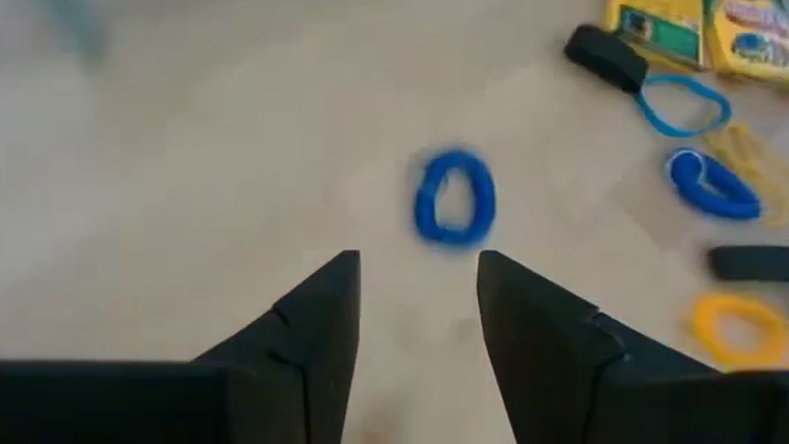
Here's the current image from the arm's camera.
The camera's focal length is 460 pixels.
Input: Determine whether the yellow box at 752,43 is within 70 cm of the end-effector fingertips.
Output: Yep.
